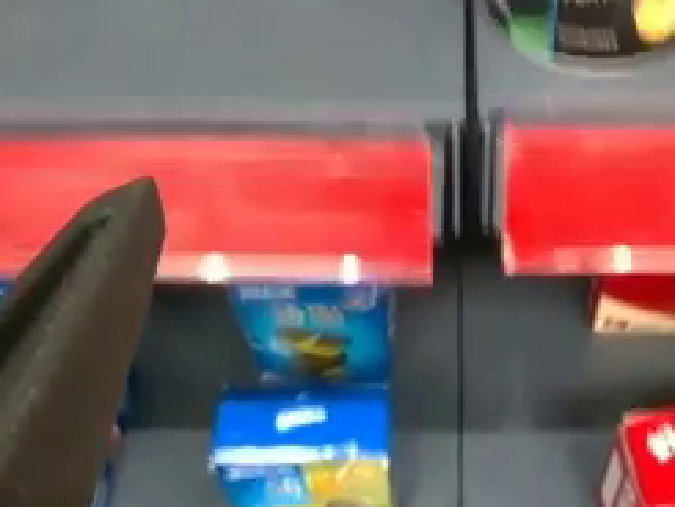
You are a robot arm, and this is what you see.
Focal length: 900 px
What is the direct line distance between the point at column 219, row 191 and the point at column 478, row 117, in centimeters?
About 7.6 centimeters apart.
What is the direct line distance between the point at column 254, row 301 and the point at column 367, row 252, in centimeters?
About 31.2 centimeters apart.
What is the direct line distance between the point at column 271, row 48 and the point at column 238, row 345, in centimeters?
About 41.0 centimeters apart.
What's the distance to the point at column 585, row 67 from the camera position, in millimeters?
It's 257 millimeters away.
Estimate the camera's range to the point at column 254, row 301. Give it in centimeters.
Maybe 57.3 centimeters.
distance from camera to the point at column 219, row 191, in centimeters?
Estimated at 26.3 centimeters.
